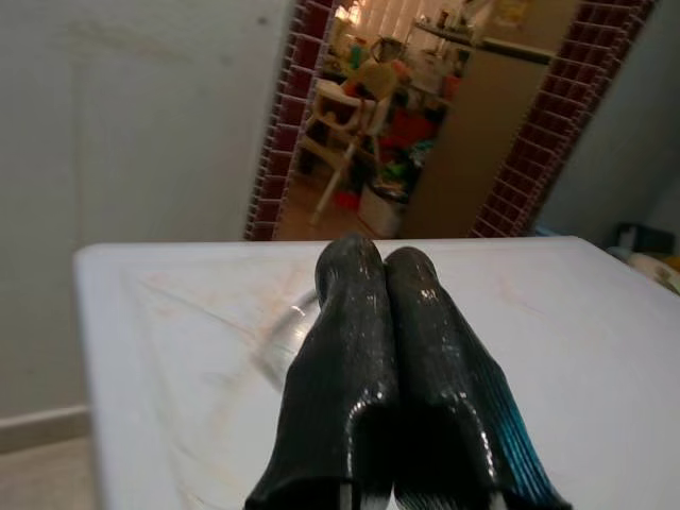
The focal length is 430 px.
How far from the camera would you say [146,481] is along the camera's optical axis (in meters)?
0.199

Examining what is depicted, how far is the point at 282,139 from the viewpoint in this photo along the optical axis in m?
0.840

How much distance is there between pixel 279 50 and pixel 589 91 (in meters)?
0.867

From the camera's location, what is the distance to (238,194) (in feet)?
2.872

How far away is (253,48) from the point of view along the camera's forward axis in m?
0.767

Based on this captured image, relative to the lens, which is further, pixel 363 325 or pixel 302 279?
pixel 302 279

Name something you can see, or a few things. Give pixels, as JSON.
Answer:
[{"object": "clear cup", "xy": [278, 337]}]

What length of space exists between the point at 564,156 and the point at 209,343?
126.9cm

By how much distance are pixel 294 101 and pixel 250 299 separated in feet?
1.877

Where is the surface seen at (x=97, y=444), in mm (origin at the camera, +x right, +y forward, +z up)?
(-118, 208, -93)

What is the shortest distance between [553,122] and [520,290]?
3.108 ft

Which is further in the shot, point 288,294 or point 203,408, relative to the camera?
point 288,294

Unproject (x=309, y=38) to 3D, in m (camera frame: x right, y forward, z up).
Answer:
(-0.054, 0.767, 0.381)

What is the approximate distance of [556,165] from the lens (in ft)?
4.157

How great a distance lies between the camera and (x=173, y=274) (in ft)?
1.119

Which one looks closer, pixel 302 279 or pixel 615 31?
pixel 302 279

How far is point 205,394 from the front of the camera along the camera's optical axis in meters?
0.250

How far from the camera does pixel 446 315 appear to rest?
0.229 feet
